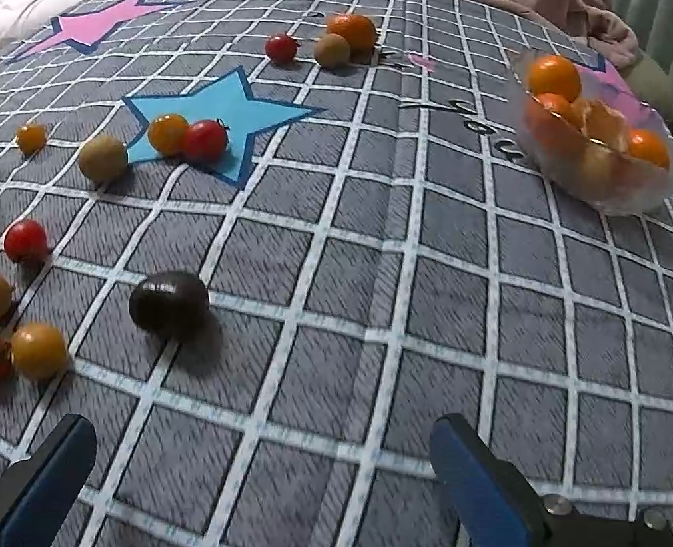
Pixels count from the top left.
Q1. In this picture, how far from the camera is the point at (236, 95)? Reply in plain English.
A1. The point at (236, 95) lies at roughly 241 mm from the camera.

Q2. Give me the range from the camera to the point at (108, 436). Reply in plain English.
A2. The distance from the camera to the point at (108, 436) is 115 mm.

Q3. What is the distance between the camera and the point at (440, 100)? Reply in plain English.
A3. The point at (440, 100) is at a depth of 253 mm.

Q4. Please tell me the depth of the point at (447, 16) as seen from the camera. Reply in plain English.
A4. The point at (447, 16) appears at a camera distance of 380 mm.

